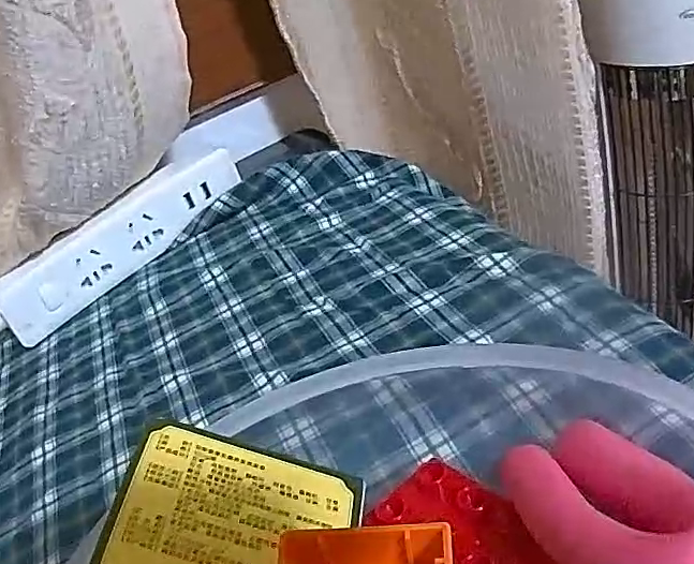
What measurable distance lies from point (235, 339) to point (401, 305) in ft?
0.272

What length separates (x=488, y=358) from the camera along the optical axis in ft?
0.656

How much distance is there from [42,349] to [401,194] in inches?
9.50

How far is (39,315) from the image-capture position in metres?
0.392

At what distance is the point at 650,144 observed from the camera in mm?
500

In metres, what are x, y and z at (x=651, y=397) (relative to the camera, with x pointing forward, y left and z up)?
(0.167, -0.084, -0.029)

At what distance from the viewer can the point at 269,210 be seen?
0.433m

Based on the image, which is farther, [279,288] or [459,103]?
[459,103]

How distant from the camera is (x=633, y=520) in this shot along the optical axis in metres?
0.126

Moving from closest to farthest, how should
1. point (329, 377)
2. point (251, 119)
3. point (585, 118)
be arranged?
1. point (329, 377)
2. point (585, 118)
3. point (251, 119)

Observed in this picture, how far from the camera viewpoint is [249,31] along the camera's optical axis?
505 mm

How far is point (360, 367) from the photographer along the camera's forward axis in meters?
0.215

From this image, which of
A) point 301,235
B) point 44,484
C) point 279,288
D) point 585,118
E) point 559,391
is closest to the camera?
point 559,391

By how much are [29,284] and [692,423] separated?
1.222 feet

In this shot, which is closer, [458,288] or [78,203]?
[458,288]

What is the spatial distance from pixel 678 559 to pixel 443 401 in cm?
12.3

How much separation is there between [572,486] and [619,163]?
1.418ft

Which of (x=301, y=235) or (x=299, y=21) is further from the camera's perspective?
(x=299, y=21)

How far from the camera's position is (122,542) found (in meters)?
0.141

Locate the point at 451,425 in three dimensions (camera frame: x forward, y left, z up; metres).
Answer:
(0.221, -0.036, -0.049)

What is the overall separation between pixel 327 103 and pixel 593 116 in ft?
0.653

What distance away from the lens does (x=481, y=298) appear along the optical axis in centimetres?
27.9

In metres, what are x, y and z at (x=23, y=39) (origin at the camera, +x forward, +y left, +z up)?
(0.318, 0.176, 0.142)
